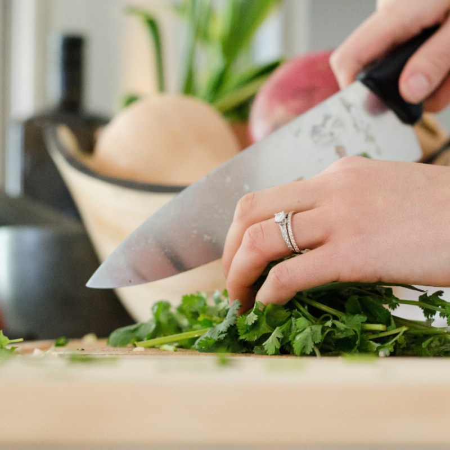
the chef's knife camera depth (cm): 55
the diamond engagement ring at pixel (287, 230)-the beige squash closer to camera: diamond engagement ring
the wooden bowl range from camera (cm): 67
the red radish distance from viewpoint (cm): 72
